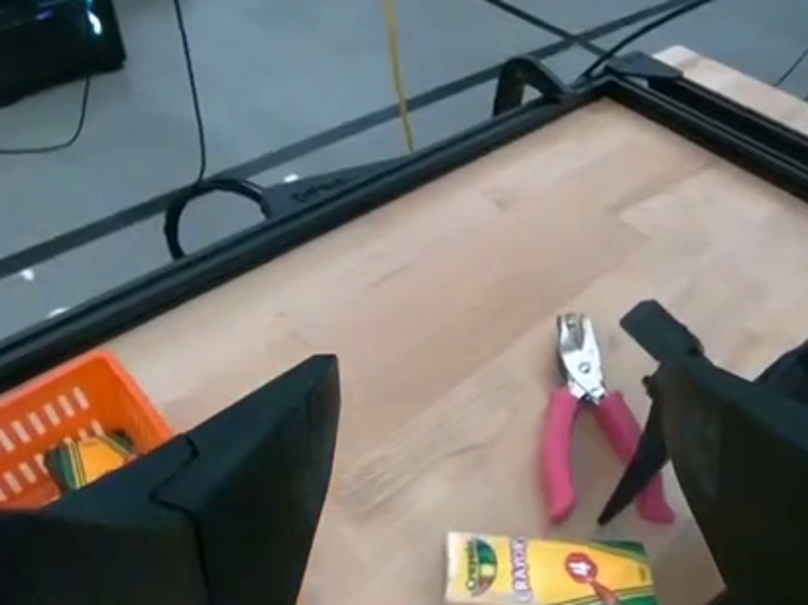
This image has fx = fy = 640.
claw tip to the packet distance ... 22.1cm
